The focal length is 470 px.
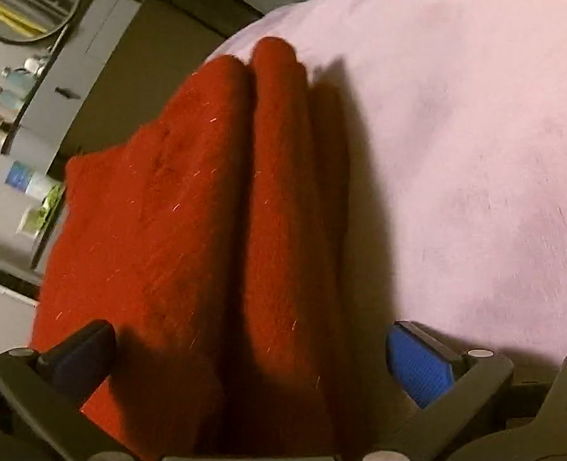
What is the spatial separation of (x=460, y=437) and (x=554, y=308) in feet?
0.203

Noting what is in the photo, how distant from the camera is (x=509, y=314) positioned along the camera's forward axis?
4.72 inches

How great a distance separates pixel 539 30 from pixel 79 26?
1396 millimetres

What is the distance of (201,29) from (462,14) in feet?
5.895

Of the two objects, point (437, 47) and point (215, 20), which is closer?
point (437, 47)

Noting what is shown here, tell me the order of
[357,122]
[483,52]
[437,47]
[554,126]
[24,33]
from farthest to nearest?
[24,33], [357,122], [437,47], [483,52], [554,126]

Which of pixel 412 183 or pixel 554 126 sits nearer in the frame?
pixel 554 126

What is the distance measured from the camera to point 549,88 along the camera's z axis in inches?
5.36

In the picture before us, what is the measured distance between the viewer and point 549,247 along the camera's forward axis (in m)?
0.117

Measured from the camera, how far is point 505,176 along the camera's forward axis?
14.0 centimetres

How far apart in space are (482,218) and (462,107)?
5.3cm

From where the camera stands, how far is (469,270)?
0.138m

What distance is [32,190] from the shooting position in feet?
4.891

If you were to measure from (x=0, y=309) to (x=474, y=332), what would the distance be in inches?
76.00

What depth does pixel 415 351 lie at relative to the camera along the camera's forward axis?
11.2cm

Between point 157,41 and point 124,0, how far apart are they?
0.428 m

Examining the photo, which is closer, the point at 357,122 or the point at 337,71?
the point at 357,122

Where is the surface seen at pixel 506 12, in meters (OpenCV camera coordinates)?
(0.097, -0.091, 0.167)

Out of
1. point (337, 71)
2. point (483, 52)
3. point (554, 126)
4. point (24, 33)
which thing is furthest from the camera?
point (24, 33)

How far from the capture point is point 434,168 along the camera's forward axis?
0.558ft

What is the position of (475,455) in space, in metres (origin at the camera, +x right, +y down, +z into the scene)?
(0.028, 0.032, 0.058)

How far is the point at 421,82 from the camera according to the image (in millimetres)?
198

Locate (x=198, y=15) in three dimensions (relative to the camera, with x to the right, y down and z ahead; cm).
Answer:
(-33.9, -88.5, 175.4)
